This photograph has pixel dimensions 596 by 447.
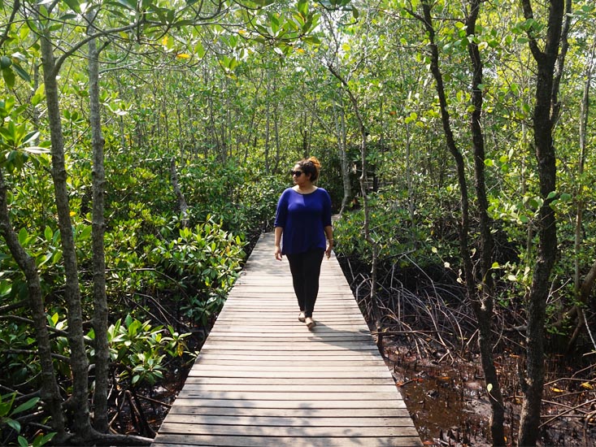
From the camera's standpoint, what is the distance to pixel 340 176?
14.5 metres

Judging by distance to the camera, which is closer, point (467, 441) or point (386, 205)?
point (467, 441)

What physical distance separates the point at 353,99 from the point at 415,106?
1.78m

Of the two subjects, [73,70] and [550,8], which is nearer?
[550,8]

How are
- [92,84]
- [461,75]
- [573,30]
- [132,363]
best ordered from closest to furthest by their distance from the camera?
[92,84] < [132,363] < [461,75] < [573,30]

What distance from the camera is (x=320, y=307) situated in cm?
418

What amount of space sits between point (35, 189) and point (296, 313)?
2.62 metres

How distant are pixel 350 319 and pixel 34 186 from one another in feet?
9.98

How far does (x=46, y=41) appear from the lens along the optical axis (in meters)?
1.97

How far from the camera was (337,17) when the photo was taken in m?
6.49

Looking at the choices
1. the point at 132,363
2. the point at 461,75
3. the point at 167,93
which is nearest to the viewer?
the point at 132,363

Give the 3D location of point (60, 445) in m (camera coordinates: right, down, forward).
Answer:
(-1.17, 1.09, 2.20)

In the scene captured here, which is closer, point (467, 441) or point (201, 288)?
point (467, 441)

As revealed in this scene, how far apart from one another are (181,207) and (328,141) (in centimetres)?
770

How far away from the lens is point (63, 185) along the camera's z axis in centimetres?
216

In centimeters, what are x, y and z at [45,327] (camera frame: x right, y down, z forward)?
(-117, 48, 208)

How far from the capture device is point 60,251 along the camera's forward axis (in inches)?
101

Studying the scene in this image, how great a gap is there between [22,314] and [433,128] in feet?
18.8

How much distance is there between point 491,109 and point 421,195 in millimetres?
5552

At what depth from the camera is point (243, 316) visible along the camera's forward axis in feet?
13.0

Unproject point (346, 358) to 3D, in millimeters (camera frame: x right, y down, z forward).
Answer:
(326, 904, 3069)

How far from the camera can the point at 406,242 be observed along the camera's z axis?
7.88 m

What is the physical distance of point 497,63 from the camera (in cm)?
461
